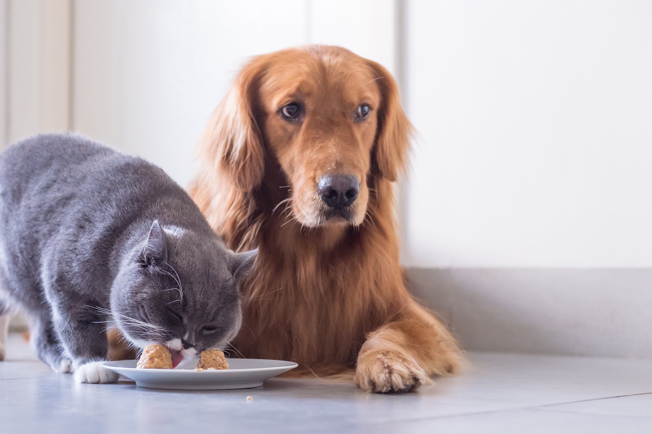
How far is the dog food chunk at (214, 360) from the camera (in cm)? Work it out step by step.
Edge pixels: (196, 366), (228, 365)
Actual size ≈ 3.0 cm
Size in the image = √((228 - 196)² + (366 - 365)²) = 32 px
Focal length ≈ 1540 px
Distance = focal length · actual size / size in the image = 1540 · 3.0 / 32 = 144.4 cm
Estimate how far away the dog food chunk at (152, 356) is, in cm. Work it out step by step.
Edge pixels: (136, 363), (172, 363)
Actual size ≈ 3.3 cm
Size in the image = 172 - 136 = 36 px
Distance = focal length · actual size / size in the image = 1540 · 3.3 / 36 = 141.2 cm
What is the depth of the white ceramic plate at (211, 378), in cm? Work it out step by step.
Edge pixels: (105, 368), (298, 364)
Actual size ≈ 17.6 cm
Size in the image = √((298 - 105)² + (368 - 364)²) = 193 px
Distance = focal length · actual size / size in the image = 1540 · 17.6 / 193 = 140.4 cm
